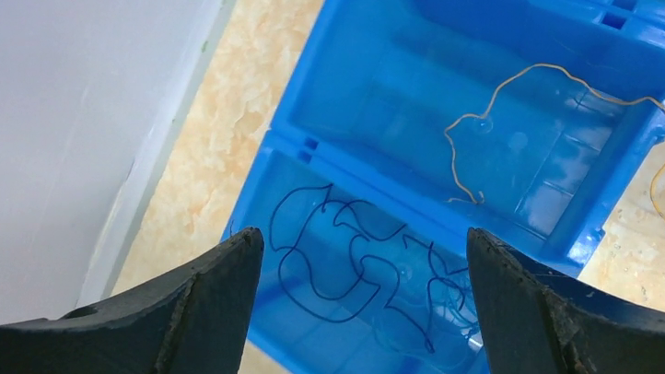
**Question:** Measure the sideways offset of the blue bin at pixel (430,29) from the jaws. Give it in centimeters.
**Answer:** Something like 6.0 cm right.

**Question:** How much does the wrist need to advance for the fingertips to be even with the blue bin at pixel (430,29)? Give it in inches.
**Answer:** Around 10.1 in forward.

